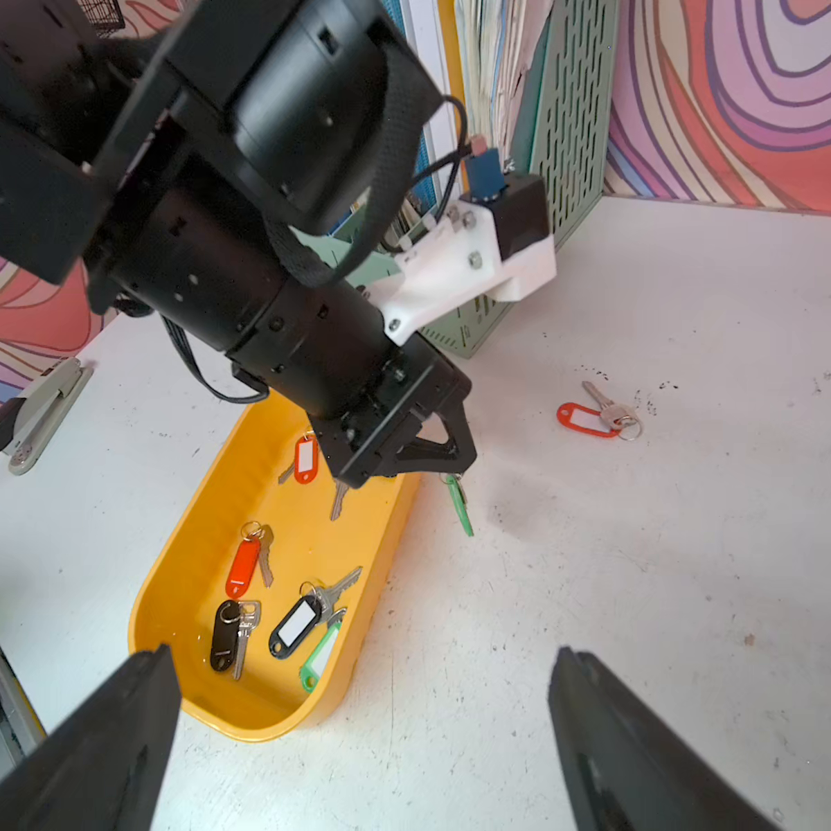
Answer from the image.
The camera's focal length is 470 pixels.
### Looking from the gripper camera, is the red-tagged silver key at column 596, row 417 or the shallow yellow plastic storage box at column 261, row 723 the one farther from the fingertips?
the red-tagged silver key

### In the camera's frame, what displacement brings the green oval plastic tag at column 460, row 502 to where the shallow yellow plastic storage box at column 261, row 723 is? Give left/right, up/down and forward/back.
left by 13.5cm, then down by 11.7cm, then back by 6.3cm

